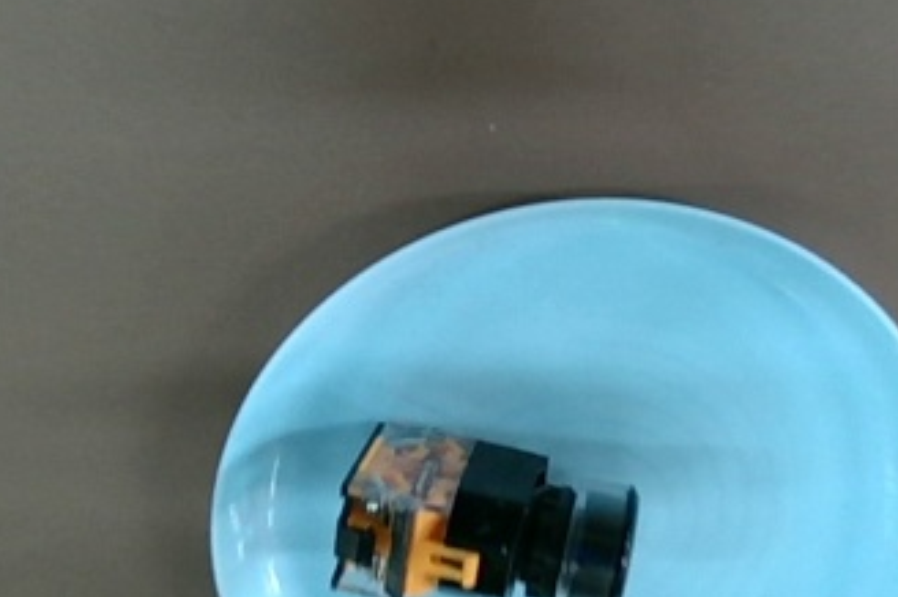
**Question:** Does the component at (450,513) measure less than 2.3 inches from side to side?
**Answer:** yes

**Question:** Need depth of the component at (450,513) from the camera.
**Answer:** 9.3 inches

**Question:** Give the true size of the component at (450,513) along its longest axis.
**Answer:** 2.5 inches

